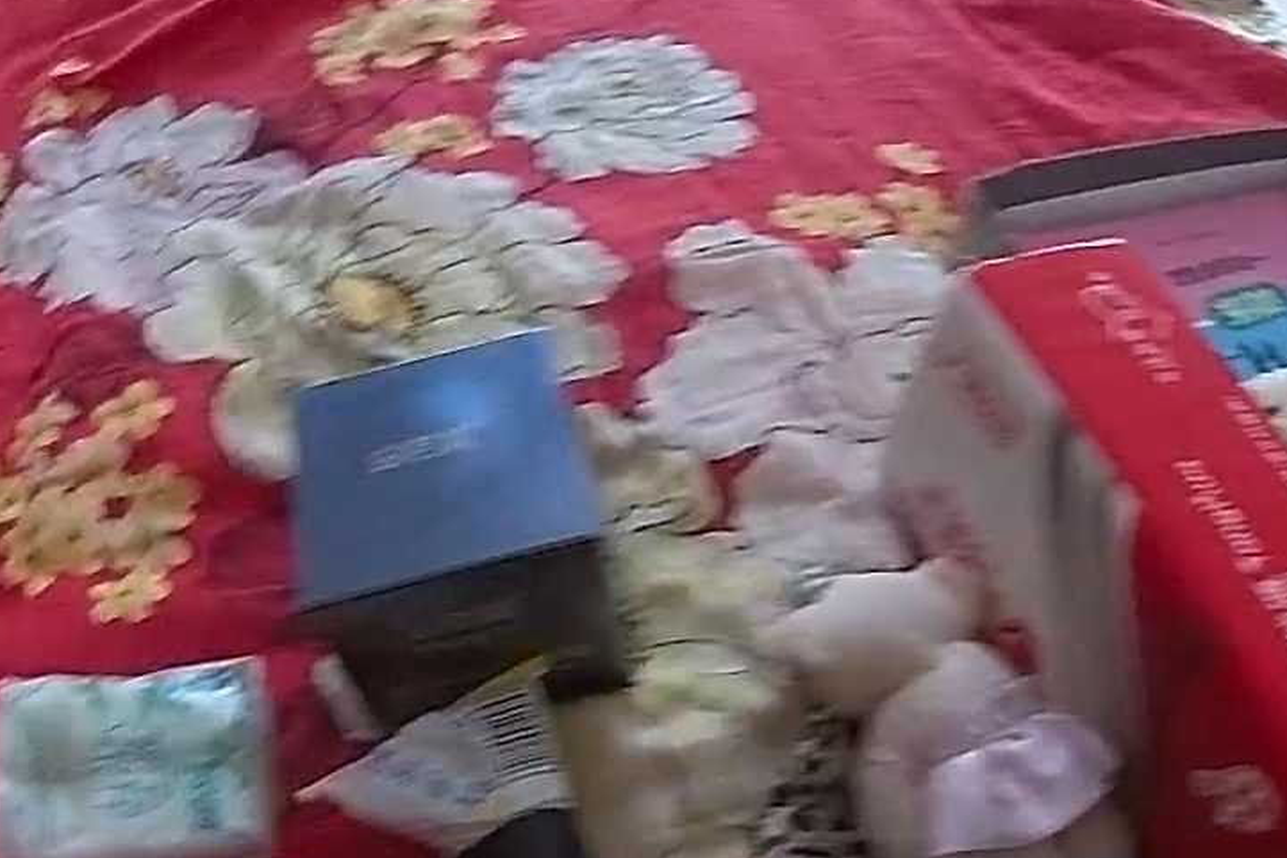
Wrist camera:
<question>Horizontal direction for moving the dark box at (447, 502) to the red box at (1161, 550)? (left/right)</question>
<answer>right</answer>
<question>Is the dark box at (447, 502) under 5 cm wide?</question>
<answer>no</answer>
